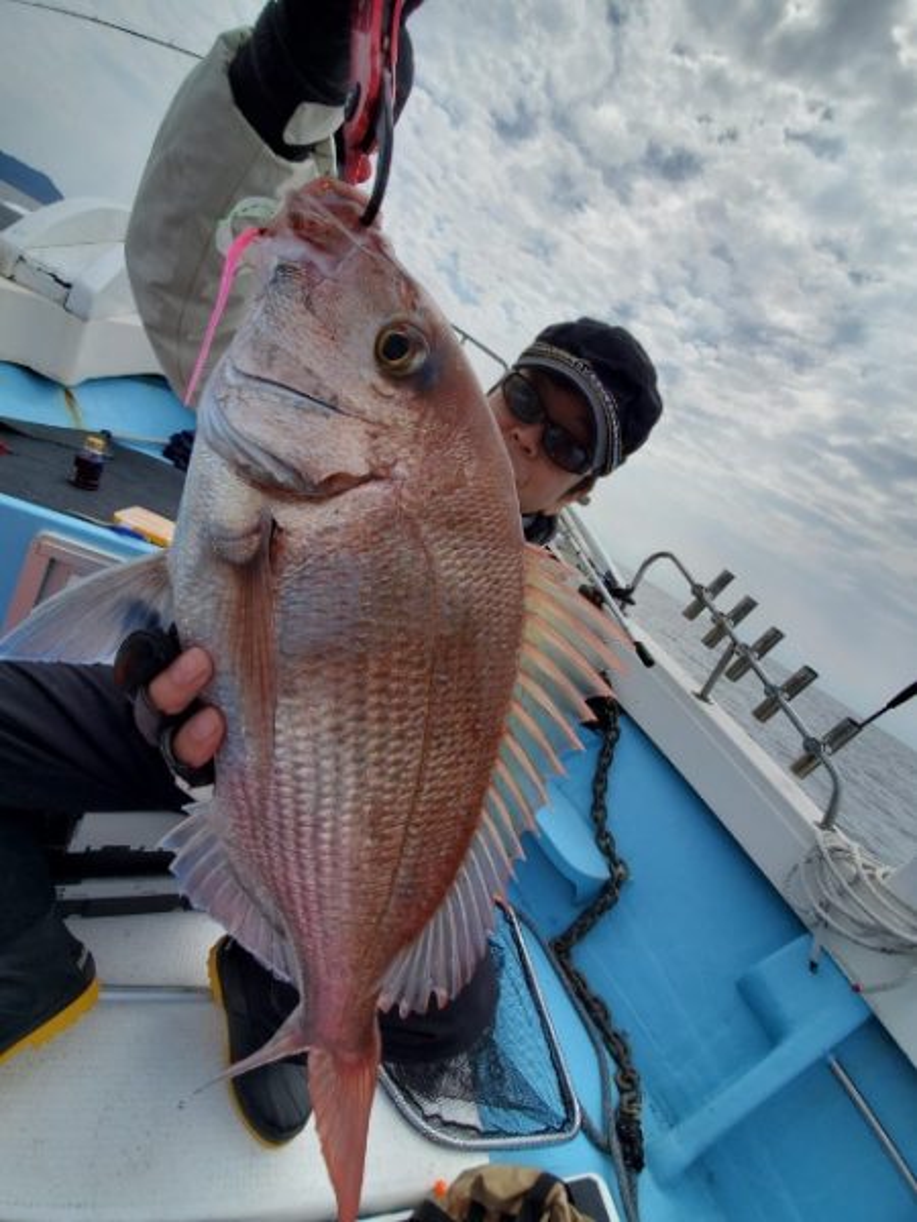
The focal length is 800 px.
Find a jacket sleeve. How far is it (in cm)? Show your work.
Position in the image: (200, 202)
Edge pixels: (159, 361), (245, 31)
Span in the image = sqrt((245 - 159)^2 + (361 - 31)^2) = 341 px
Actual span: about 35.9 cm
Distance from the camera = focal length * actual span / span in the image = 800 * 35.9 / 341 = 84.2 cm
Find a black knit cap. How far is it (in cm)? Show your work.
Position in the image: (602, 381)
Edge pixels: (561, 322), (642, 442)
Span in the image = sqrt((642 - 561)^2 + (442 - 322)^2) = 145 px
Actual span: about 19.4 cm
Distance from the camera = focal length * actual span / span in the image = 800 * 19.4 / 145 = 107.0 cm
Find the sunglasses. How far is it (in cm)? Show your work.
Position in the image: (553, 428)
Edge pixels: (504, 377), (587, 473)
Span in the image = sqrt((587 - 504)^2 + (473 - 377)^2) = 127 px
Actual span: about 16.8 cm
Distance from the camera = focal length * actual span / span in the image = 800 * 16.8 / 127 = 105.8 cm
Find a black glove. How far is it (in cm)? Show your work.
Position in the image: (135, 689)
Edge pixels: (133, 632), (192, 787)
Span in the image = sqrt((192 - 133)^2 + (787 - 632)^2) = 166 px
Actual span: about 11.6 cm
Distance from the camera = focal length * actual span / span in the image = 800 * 11.6 / 166 = 55.9 cm
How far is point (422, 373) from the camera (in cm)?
56.1
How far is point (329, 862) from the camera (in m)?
0.551
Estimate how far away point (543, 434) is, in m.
1.063
